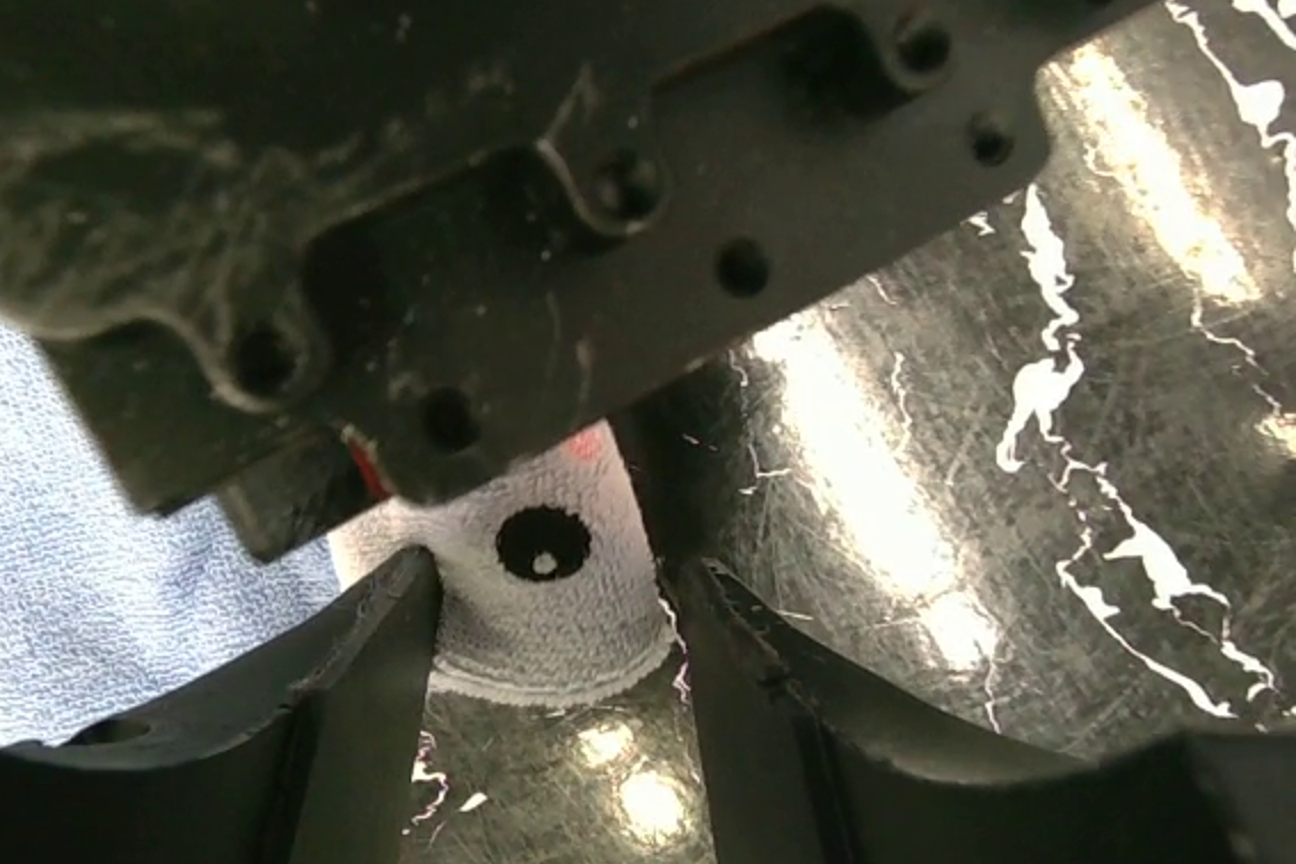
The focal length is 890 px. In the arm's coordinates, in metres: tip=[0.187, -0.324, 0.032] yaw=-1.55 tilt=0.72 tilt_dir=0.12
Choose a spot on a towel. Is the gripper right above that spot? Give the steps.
Towel: pixel (49, 609)
Going straight down, the gripper lands at: (556, 583)
Gap right in the picture ≈ -0.094 m
Gap up in the picture ≈ -0.010 m
Picture right, in the arm's axes = (cos(yaw), sin(yaw)) = (cos(-1.55), sin(-1.55)) = (0.021, -1.000)
Picture up, in the arm's axes = (-sin(yaw), cos(yaw)) = (1.000, 0.021)
Move = gap right × picture right + gap up × picture up = -0.094 × (0.021, -1.000) + (-0.010) × (1.000, 0.021) = (-0.012, 0.094) m
New position = tip + move = (0.187, -0.324) + (-0.012, 0.094) = (0.175, -0.230) m
Distance to move = √((-0.012)² + 0.094²) = 0.095 m
Lined up (within 0.02 m)? 0.095 ≥ 0.02, so no
